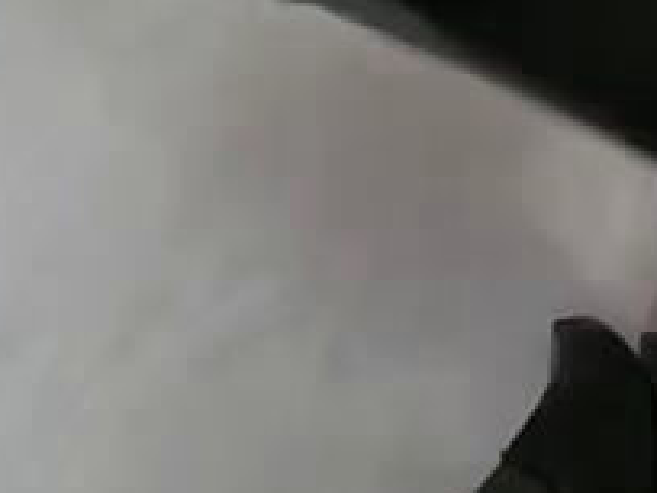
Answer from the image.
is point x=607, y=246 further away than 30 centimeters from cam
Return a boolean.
false
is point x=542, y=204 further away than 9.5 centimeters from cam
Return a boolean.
true
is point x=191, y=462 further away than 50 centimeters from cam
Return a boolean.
false
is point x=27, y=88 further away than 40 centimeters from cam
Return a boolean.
false
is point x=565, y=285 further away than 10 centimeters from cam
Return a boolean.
true
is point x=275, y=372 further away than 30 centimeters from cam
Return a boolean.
false
